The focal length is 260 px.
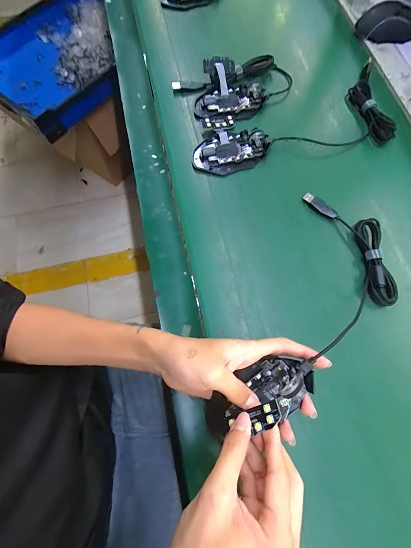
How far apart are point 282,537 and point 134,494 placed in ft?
1.04

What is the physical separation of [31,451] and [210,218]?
0.33m

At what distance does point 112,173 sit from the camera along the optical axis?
115.1 centimetres

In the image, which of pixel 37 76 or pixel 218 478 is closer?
pixel 218 478

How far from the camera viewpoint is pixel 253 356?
0.828ft

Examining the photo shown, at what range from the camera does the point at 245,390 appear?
9.92 inches

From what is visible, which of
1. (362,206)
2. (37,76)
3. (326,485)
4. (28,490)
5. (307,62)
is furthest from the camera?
(37,76)

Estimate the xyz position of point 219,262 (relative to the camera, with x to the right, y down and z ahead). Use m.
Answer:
(0.019, -0.016, 0.350)

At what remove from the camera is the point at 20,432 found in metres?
0.26

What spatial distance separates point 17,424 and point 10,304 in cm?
13.4

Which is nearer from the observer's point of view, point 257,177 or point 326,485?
point 326,485

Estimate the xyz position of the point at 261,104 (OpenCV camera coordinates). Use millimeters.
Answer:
(89, -271, 420)

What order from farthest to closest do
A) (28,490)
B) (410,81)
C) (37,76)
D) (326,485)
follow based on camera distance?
1. (37,76)
2. (410,81)
3. (326,485)
4. (28,490)

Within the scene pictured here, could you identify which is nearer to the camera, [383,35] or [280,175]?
[280,175]

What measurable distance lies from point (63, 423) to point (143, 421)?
0.15m

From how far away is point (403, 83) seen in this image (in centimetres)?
44.7

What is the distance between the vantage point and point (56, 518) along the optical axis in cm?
27.0

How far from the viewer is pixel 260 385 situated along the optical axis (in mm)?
261

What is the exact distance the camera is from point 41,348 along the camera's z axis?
30.0 cm

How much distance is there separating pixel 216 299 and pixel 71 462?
0.852 ft

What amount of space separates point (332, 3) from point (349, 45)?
10.9 centimetres

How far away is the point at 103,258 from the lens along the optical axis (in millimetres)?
1118

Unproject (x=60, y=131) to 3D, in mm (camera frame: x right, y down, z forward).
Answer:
(-446, -441, 813)
